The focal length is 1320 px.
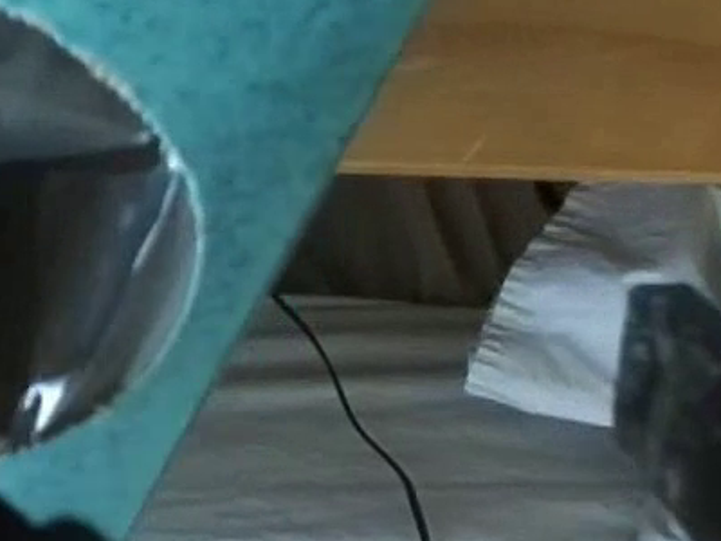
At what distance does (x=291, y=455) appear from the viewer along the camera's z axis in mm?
603

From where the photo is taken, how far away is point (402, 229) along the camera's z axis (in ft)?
2.597

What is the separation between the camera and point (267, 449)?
0.604 meters

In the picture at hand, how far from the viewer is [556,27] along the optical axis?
31.6 cm

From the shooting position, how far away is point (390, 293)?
2.503 feet

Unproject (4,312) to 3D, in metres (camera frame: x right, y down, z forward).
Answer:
(-0.045, 0.006, 0.165)

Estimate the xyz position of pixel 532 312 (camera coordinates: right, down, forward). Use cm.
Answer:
(7.5, 1.8, 63.8)

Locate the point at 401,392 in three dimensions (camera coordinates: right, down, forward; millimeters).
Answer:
(17, 57, 647)

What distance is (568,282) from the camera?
2.085ft

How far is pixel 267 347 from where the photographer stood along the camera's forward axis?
2.162 ft

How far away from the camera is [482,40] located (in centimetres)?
31.1

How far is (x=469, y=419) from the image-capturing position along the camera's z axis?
0.643m
